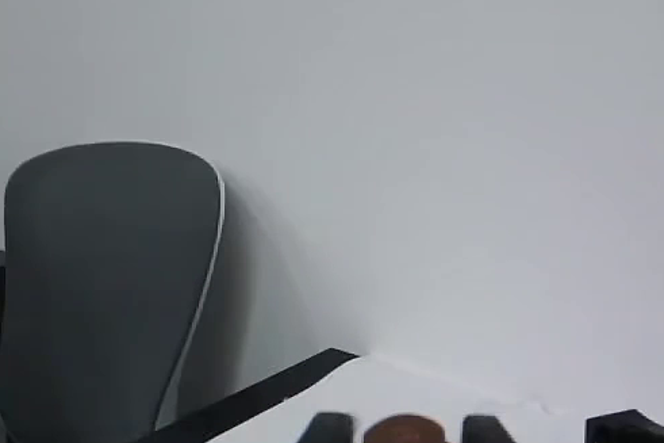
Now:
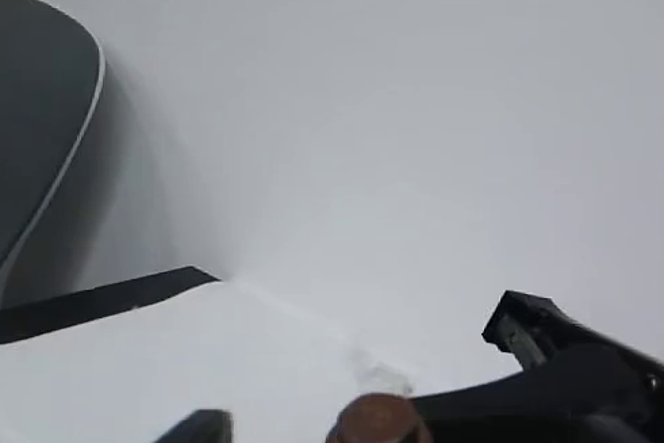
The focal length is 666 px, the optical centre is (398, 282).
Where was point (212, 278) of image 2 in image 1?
[352, 355]
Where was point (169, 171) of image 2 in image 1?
[294, 265]
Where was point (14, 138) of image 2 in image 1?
[161, 267]
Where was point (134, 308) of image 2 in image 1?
[285, 399]
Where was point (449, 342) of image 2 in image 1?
[593, 374]
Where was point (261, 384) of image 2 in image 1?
out of view
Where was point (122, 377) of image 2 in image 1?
out of view
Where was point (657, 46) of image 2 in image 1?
out of view
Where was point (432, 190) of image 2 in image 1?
[540, 227]
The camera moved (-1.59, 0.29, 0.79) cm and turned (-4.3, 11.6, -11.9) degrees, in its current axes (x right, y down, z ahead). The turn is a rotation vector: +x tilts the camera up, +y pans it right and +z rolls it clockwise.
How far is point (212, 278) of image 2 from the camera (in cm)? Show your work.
Same point in image 1: (352, 355)
Lens distortion: small
Corrected for the turn = (352, 355) rotated by (4.3, -11.6, 11.9) degrees = (205, 281)
Disparity in x = 205 - 212 = -7 px, too small to triangulate
Depth by eye: about 84.7 cm
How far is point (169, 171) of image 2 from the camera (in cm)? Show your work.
Same point in image 1: (294, 265)
Lens distortion: small
Corrected for the turn = (294, 265) rotated by (4.3, -11.6, 11.9) degrees = (161, 176)
Disparity in x = 161 - 169 = -8 px, too small to triangulate
Depth by eye: about 87.1 cm
